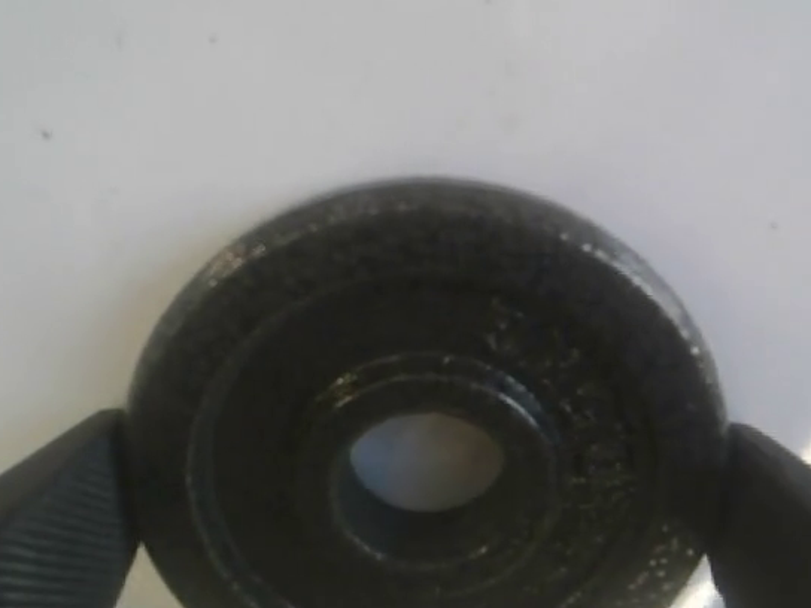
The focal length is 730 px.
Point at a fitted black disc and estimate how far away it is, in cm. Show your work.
Position in the image: (477, 304)
Endpoints: (130, 441), (722, 441)
Span in pixels = 722 - 130 = 592 px
Actual span ≈ 8.1 cm
Depth = focal length × actual span / span in pixels = 730 × 8.1 / 592 = 10.0 cm
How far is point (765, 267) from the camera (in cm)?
11.2
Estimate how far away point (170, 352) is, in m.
0.10
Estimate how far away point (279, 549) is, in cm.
10.6
